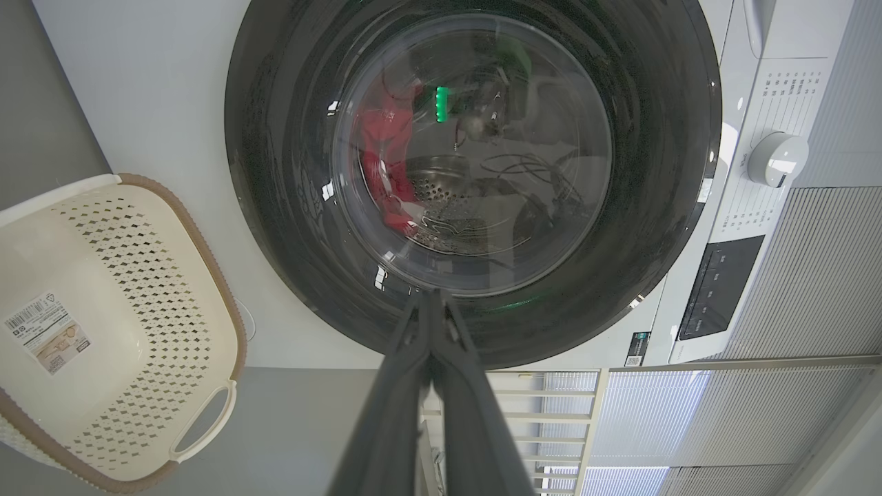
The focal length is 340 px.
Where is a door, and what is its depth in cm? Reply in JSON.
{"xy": [275, 172], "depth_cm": 32.0}
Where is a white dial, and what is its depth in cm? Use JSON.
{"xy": [777, 158], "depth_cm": 29.7}
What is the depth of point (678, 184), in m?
0.287
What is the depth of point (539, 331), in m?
0.386
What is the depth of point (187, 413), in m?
0.370
